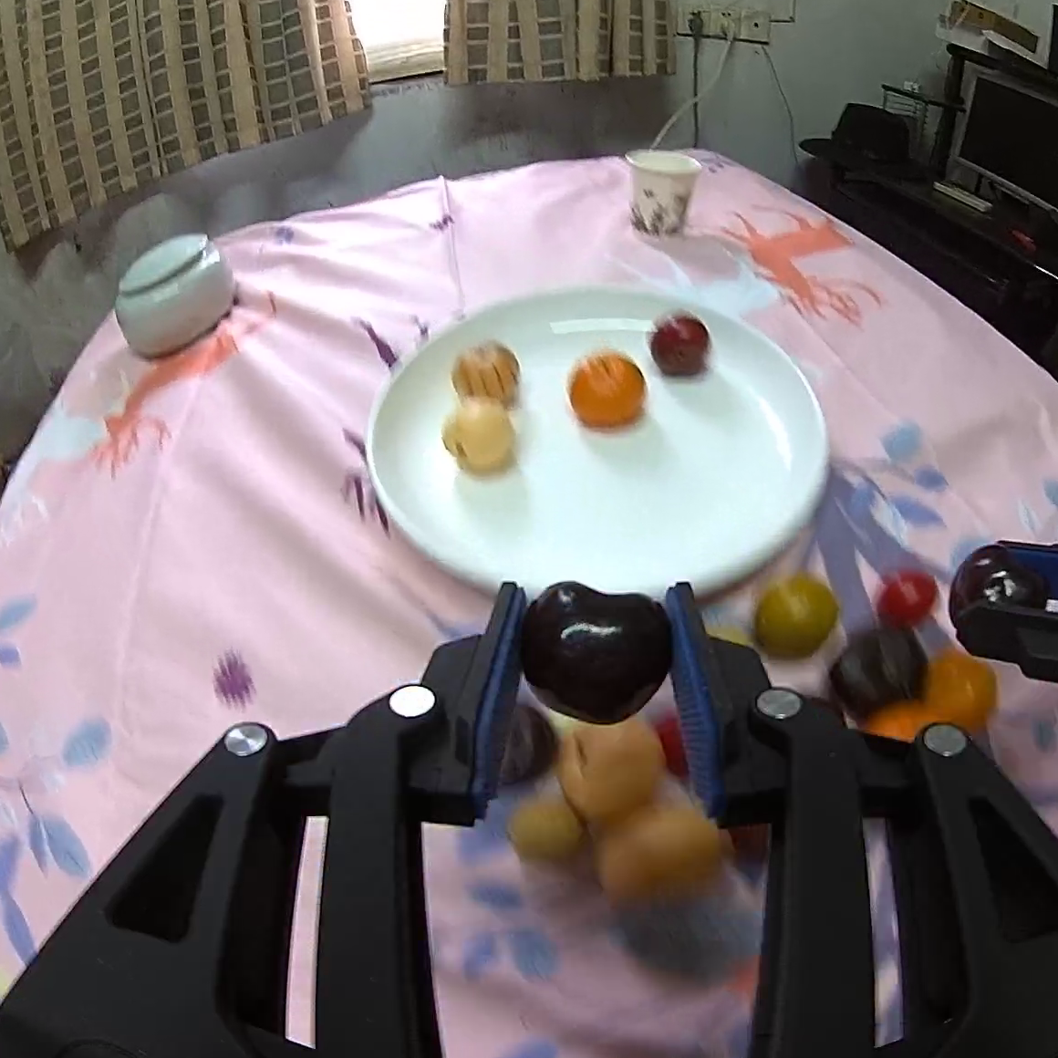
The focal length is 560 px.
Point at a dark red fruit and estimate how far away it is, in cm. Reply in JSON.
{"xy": [681, 342], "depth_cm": 34.6}
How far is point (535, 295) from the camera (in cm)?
39.2
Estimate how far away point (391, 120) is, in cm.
95.5
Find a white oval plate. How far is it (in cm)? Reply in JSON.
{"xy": [691, 494], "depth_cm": 29.5}
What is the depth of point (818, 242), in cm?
51.0
